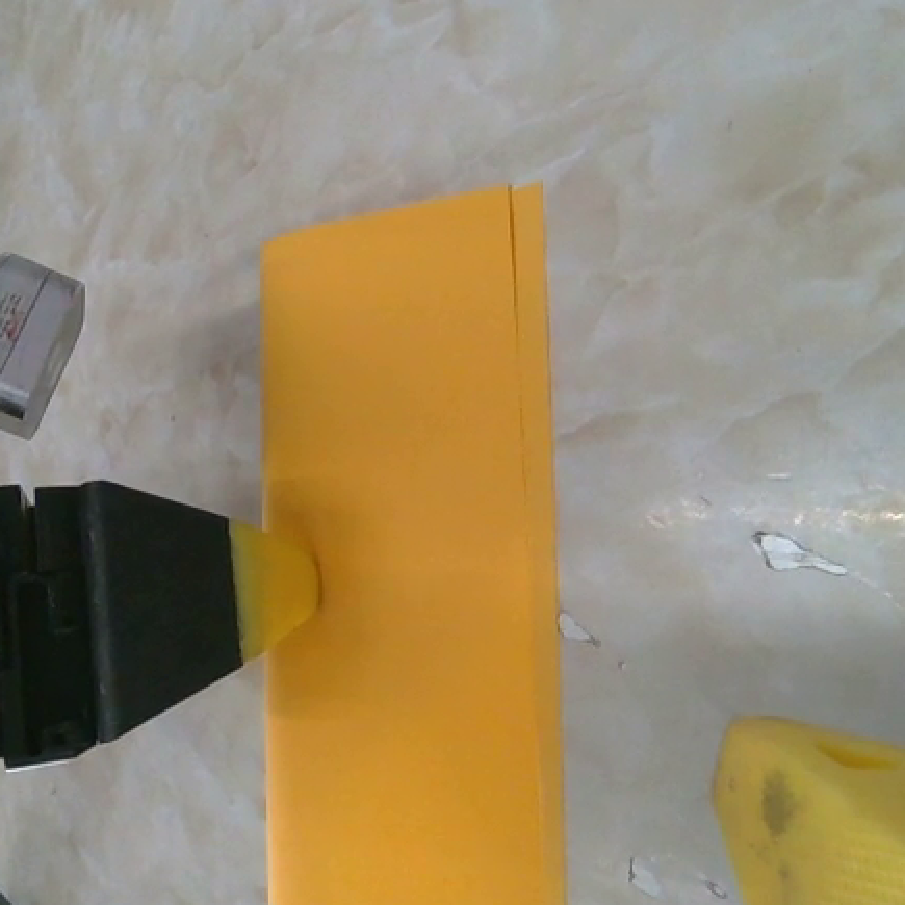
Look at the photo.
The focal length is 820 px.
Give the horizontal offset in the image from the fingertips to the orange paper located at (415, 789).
From here, 1.9 centimetres right.
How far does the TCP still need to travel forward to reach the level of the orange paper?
Approx. 9.2 centimetres.
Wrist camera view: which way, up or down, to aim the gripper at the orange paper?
Down.
